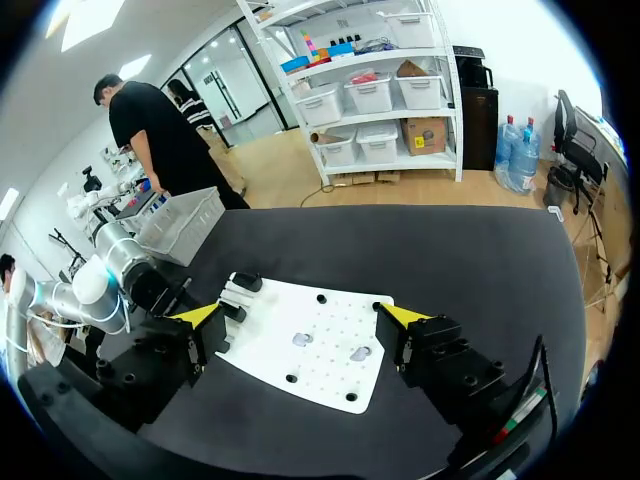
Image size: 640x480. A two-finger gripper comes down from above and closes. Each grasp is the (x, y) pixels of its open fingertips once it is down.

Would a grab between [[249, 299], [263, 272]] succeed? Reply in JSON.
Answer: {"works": true}

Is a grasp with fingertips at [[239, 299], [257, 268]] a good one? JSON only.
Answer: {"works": true}

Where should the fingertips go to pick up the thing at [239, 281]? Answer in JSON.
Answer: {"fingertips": [[231, 286], [272, 280]]}

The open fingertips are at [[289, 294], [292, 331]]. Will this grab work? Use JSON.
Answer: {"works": false, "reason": "misses"}

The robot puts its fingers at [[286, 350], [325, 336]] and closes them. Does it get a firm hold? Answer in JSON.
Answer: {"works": true}

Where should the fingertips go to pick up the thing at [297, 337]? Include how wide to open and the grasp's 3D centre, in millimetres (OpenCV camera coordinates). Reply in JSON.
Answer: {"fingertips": [[304, 363], [305, 321]], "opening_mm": 60, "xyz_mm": [-3, 141, 250]}

